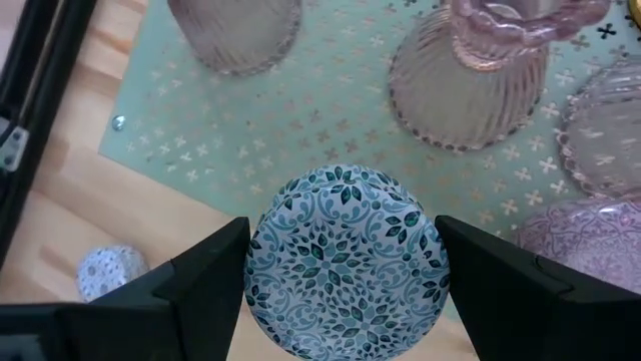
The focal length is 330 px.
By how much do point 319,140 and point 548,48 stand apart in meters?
0.115

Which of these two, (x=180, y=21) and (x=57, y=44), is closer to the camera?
(x=180, y=21)

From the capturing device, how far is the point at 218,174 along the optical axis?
0.186 m

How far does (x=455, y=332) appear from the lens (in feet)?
0.917

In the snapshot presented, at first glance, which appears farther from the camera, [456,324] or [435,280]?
[456,324]

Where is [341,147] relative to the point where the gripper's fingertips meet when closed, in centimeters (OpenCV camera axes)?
(0.1, -3.5, 6.1)

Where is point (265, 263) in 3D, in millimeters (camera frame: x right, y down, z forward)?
(-15, 23, 90)

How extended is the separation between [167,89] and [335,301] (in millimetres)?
166

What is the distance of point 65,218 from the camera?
0.384 meters

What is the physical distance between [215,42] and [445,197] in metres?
0.136

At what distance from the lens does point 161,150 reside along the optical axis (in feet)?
0.640

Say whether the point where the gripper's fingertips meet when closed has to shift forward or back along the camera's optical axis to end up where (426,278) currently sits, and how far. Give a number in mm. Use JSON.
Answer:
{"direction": "back", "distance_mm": 20}

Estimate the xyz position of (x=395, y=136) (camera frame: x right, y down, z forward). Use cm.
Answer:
(3.8, -2.2, 16.4)

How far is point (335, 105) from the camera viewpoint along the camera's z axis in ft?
0.562

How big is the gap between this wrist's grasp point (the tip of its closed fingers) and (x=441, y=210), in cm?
6.8

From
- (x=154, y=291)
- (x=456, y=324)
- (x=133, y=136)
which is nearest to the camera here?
(x=154, y=291)

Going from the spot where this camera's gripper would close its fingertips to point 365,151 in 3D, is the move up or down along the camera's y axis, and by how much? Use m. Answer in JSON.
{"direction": "up", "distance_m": 0.033}

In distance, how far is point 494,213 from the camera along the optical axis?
0.152 m

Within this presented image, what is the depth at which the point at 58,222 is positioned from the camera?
1.266 ft

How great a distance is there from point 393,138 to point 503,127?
2.00 inches

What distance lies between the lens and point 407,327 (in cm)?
9.3

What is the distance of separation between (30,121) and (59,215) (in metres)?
0.114

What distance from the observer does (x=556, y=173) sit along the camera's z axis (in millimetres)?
146

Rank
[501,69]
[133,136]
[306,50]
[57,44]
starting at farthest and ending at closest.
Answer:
[57,44] → [133,136] → [306,50] → [501,69]

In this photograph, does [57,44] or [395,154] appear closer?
[395,154]

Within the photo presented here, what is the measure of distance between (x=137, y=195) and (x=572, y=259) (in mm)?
382

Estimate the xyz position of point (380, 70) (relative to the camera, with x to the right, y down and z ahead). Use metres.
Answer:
(0.031, -0.056, 0.166)
